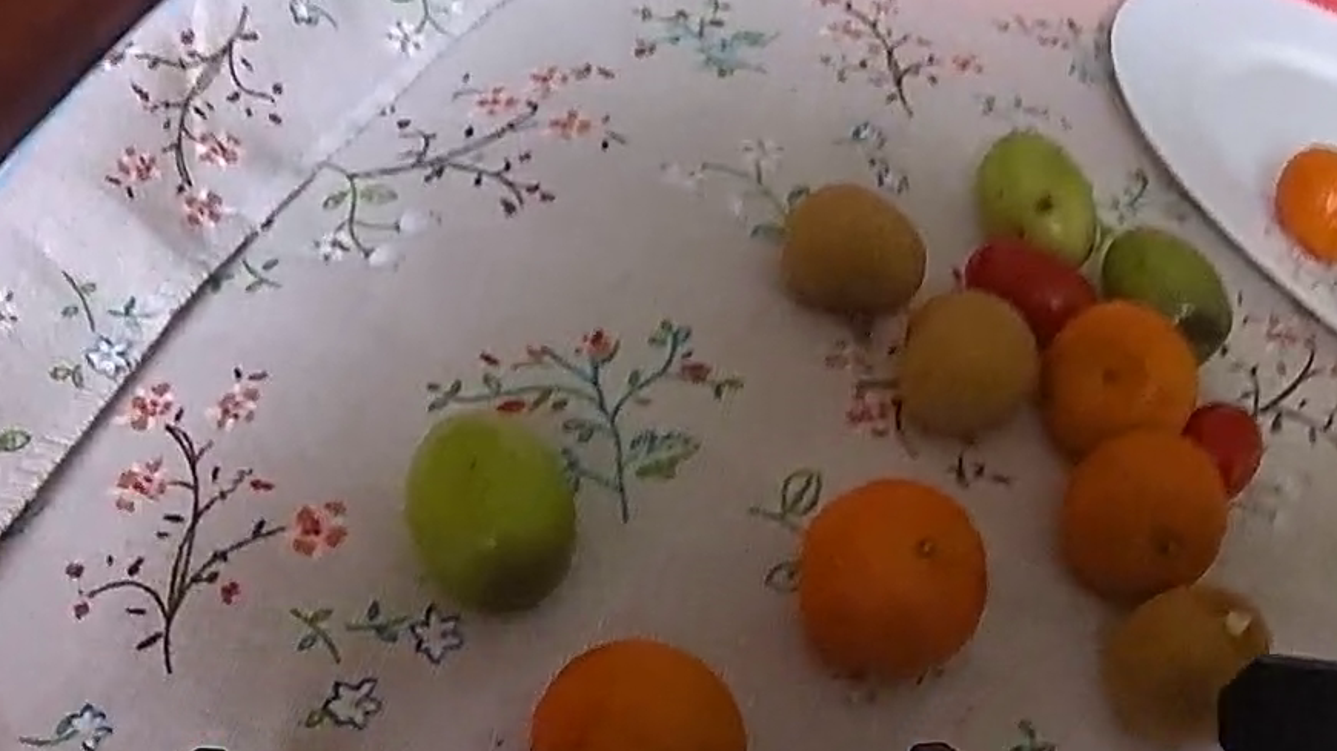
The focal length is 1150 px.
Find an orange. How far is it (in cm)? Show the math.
Position in the image: (892, 579)
Opposite edges: (892, 479), (892, 679)
Apparent span = 679 - 479 = 200 px
True span ≈ 3.3 cm
Depth = focal length · true span / apparent span = 1150 · 3.3 / 200 = 19.0 cm
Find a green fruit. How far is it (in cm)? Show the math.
Position in the image: (491, 516)
Opposite edges: (490, 413), (490, 610)
Apparent span = 610 - 413 = 197 px
True span ≈ 3.3 cm
Depth = focal length · true span / apparent span = 1150 · 3.3 / 197 = 19.3 cm
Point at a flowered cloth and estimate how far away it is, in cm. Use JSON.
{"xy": [481, 135], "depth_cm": 26.7}
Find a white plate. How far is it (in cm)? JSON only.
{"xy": [1233, 80], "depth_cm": 31.1}
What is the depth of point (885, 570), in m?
0.178
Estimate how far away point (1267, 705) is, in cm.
15.0
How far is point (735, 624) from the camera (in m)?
0.197
